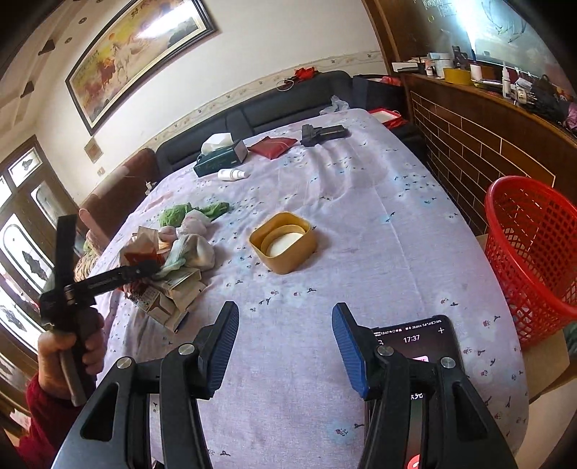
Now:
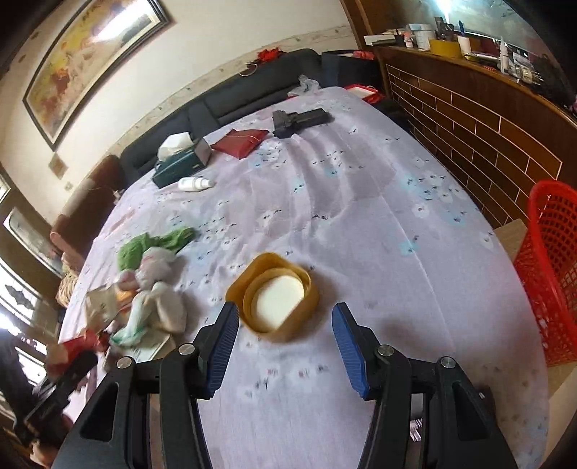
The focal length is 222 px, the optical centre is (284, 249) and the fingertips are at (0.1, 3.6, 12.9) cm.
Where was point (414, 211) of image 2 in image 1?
[395, 197]
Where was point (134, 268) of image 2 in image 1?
[174, 226]
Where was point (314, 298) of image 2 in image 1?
[312, 245]
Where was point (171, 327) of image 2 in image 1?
[204, 261]
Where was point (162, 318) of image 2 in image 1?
[198, 253]
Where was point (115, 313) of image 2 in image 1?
[155, 252]
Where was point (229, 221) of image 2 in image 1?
[257, 200]
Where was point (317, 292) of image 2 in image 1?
[315, 242]
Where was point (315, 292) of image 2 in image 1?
[313, 242]
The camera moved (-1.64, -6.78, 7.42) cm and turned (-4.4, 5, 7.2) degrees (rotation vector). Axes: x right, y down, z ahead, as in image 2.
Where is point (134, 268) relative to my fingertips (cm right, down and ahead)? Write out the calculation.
Same point in image 1: (174, 226)
Lens distortion: too large to triangulate
Estimated depth: about 26.3 cm
Right of the camera: about -21.4 cm
Down from the camera: about 2.8 cm
Offset = (right, down, depth) - fingertips = (-21.4, 2.8, 26.3) - (0.1, 3.6, 12.9) = (-21.5, -0.8, 13.4) cm
Would the fingertips close on that exact spot? no
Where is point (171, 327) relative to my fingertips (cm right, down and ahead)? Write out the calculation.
Same point in image 1: (204, 261)
Lens distortion: too large to triangulate
Estimated depth: about 19.5 cm
Right of the camera: about -11.6 cm
Down from the camera: about 8.0 cm
Offset = (right, down, depth) - fingertips = (-11.6, 8.0, 19.5) - (0.1, 3.6, 12.9) = (-11.7, 4.4, 6.6) cm
Would the fingertips close on that exact spot? no
